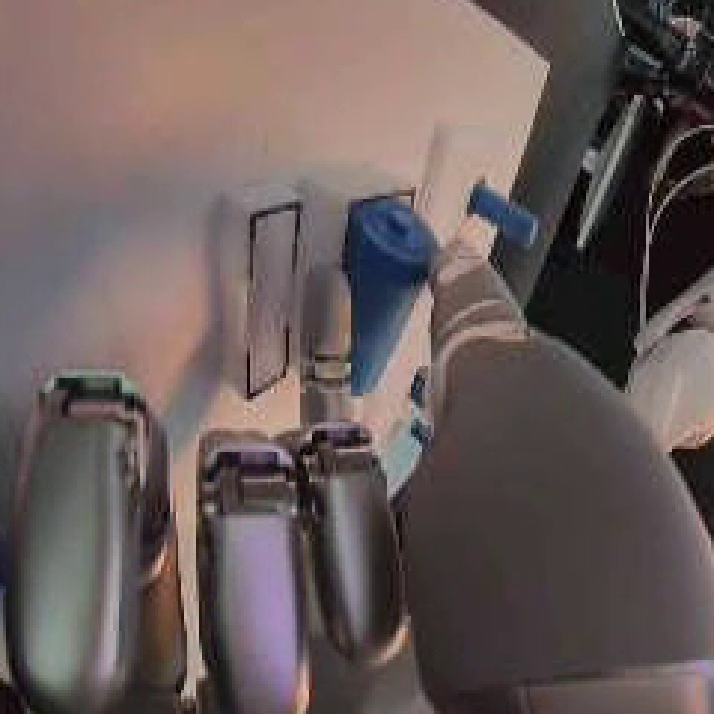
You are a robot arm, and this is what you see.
Prompt: What distance is the spot at pixel column 459, row 123 from the camera at in cm?
Response: 19.1 cm.

Prompt: Is distance camera to the spot at pixel column 522, row 72 smaller than 34 cm? Reply YES or NO.
Response: YES.

Prompt: Tell me: the spot at pixel column 391, row 394 or the spot at pixel column 52, row 346, which is nearer the camera?
Response: The spot at pixel column 52, row 346.

Prompt: Compute the depth of the spot at pixel column 81, row 340 in camera coordinates. Use cm.
Response: 8.8 cm.

Prompt: What's the camera depth reading for the spot at pixel column 147, row 236 in cm?
Response: 9.3 cm.

Prompt: Give me the depth of the spot at pixel column 498, row 46. Use cm.
Response: 18.8 cm.

Prompt: If you measured straight from the spot at pixel column 459, row 123 to the spot at pixel column 391, row 394 with a ruler, what would you get in cm?
Response: 14.8 cm.

